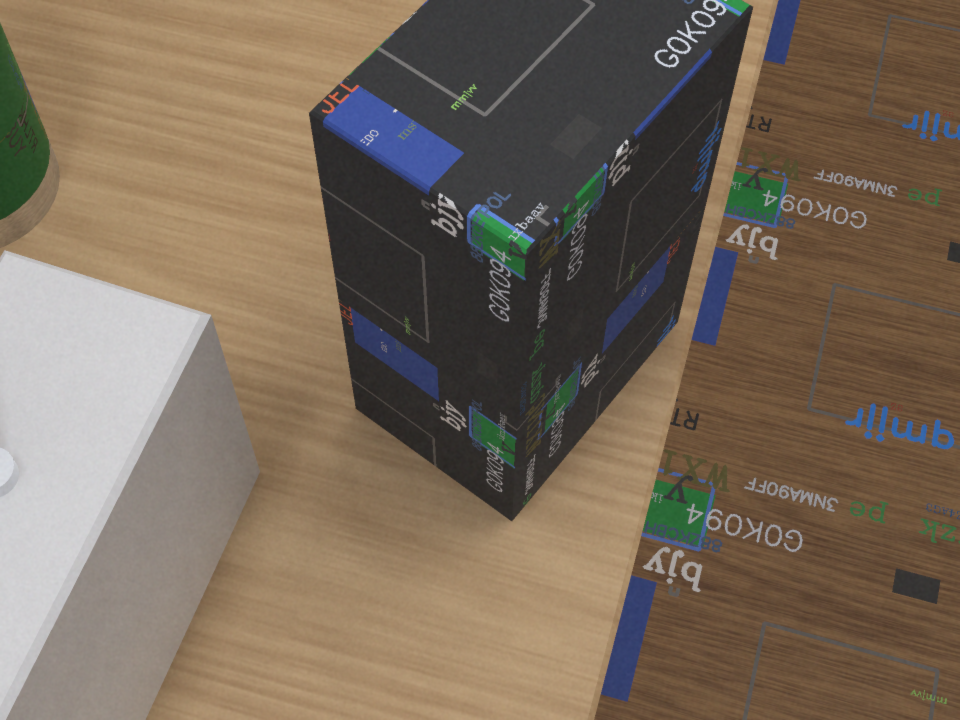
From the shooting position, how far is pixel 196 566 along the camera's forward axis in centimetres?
45.9

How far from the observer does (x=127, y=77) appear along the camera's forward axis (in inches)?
22.80

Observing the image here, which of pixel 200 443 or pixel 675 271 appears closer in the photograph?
pixel 200 443

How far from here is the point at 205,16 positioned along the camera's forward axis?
1.949 ft

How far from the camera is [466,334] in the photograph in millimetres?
401

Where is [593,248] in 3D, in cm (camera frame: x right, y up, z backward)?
(3.0, 2.9, -38.7)

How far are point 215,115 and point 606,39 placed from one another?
23.7cm

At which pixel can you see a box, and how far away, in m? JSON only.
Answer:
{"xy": [519, 217], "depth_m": 0.350}

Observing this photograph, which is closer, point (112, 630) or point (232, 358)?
point (112, 630)

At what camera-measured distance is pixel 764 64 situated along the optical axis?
1.748 meters

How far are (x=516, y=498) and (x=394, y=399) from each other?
0.051 metres

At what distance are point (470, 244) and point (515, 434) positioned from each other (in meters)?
0.087

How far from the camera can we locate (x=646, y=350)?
50.9 cm

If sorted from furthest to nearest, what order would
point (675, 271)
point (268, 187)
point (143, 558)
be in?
point (268, 187), point (675, 271), point (143, 558)

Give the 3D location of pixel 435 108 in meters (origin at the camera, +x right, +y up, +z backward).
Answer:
(-0.011, 0.062, -0.365)

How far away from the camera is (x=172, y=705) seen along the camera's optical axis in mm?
459

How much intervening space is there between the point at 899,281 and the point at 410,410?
1.230 m

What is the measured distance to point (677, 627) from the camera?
141.5 centimetres
